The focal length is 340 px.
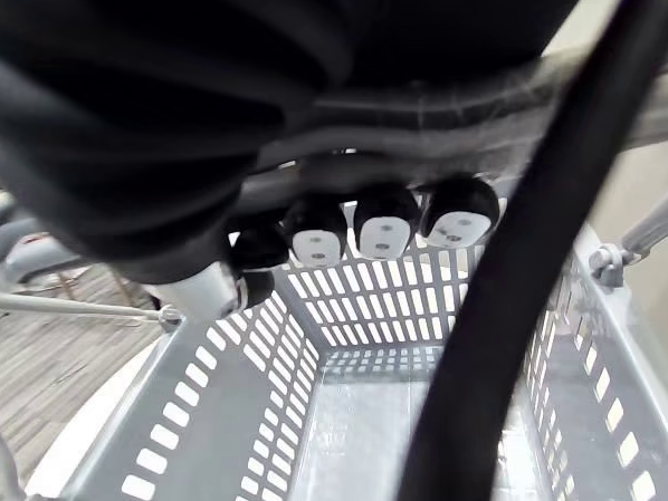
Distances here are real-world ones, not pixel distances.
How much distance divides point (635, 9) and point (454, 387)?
0.279ft

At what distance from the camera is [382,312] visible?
36.3 cm

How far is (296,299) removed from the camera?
1.218ft

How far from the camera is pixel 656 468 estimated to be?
0.424 feet

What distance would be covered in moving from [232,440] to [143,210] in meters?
0.248

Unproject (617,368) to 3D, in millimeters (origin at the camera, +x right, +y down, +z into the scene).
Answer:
(130, 55, 157)

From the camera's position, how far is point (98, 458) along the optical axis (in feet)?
0.507

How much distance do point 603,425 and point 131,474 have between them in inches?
9.75

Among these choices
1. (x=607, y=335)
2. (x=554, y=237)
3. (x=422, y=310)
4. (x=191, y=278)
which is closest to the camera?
(x=554, y=237)

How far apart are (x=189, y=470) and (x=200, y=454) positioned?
0.012 m

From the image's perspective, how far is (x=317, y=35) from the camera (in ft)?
0.209

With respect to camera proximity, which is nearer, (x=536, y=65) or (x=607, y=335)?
(x=536, y=65)

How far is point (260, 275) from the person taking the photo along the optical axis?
0.136m

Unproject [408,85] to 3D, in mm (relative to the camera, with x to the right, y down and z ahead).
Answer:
(18, -40, 84)

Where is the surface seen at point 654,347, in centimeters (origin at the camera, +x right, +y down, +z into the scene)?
(13.1, 4.0, 14.0)

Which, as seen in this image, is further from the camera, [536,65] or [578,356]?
[578,356]

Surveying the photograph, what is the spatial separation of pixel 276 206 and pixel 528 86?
0.074m

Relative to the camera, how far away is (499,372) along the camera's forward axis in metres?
0.067

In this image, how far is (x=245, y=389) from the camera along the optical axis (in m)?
0.283

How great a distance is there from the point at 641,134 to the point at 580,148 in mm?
48

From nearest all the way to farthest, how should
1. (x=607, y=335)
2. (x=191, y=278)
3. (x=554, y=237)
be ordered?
(x=554, y=237) < (x=191, y=278) < (x=607, y=335)

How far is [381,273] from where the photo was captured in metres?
0.331
